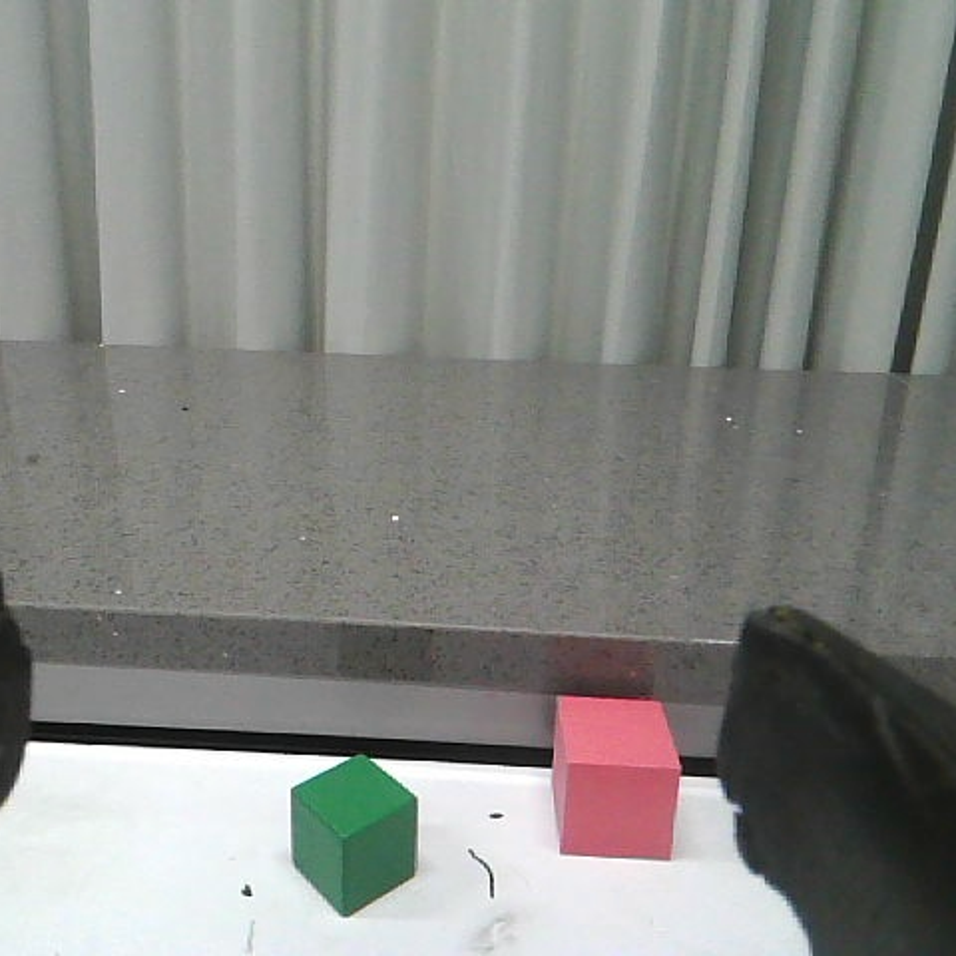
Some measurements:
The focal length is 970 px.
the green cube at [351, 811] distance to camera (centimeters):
49.4
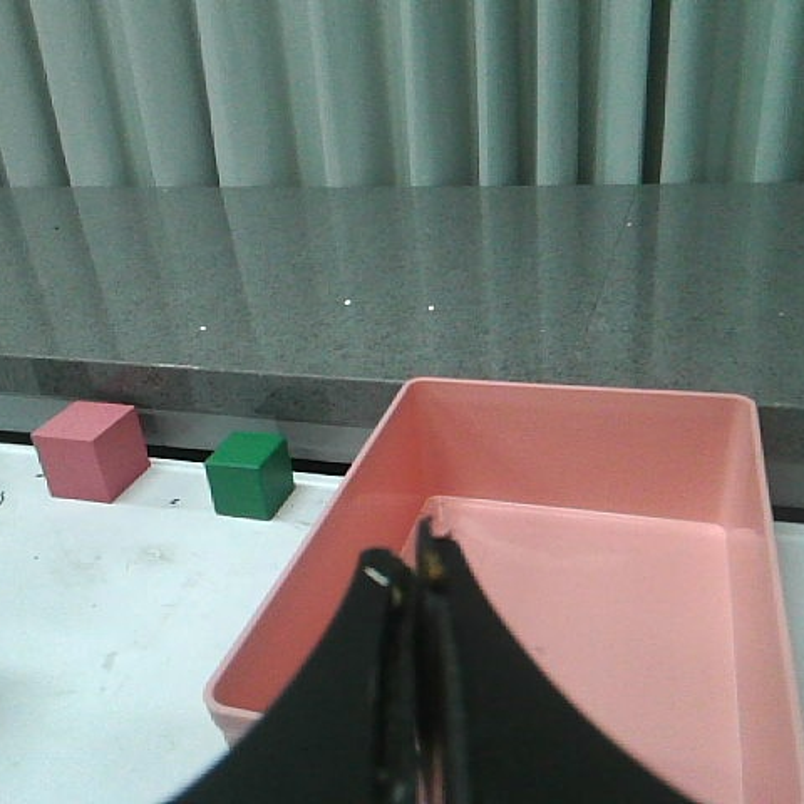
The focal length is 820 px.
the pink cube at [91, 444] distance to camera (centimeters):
66.1
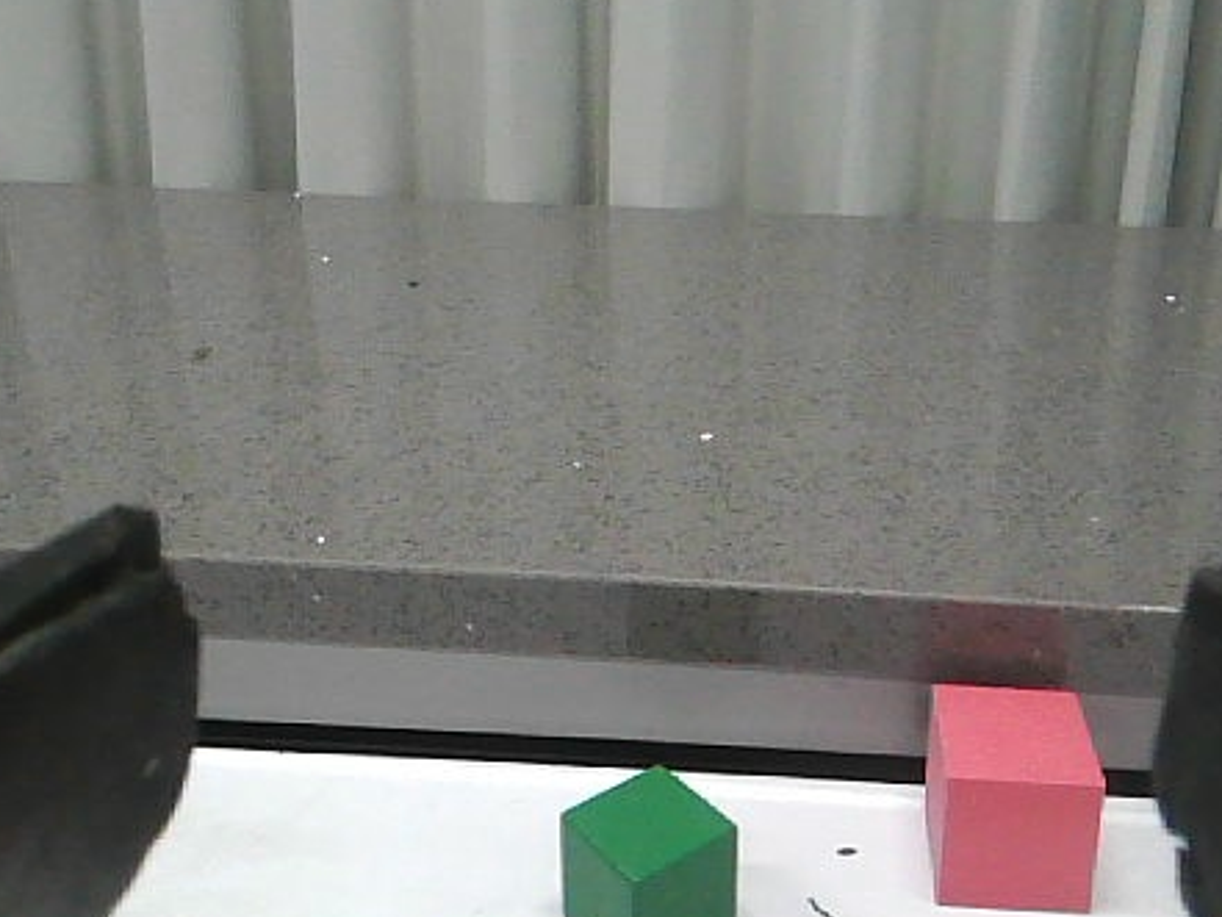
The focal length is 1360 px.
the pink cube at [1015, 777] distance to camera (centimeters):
51.6
